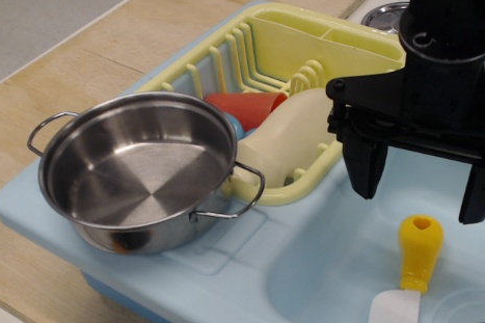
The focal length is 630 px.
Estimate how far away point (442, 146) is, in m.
0.29
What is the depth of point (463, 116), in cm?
26.8
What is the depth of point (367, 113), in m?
0.30
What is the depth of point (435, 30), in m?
0.24
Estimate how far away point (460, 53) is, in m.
0.24
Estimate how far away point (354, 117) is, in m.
0.30
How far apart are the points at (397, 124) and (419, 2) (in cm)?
7.4
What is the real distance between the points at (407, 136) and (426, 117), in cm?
2.4
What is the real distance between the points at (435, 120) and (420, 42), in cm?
4.4
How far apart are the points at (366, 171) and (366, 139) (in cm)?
2.3
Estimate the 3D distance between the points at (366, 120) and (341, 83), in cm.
2.1
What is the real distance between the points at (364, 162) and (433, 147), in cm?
3.4
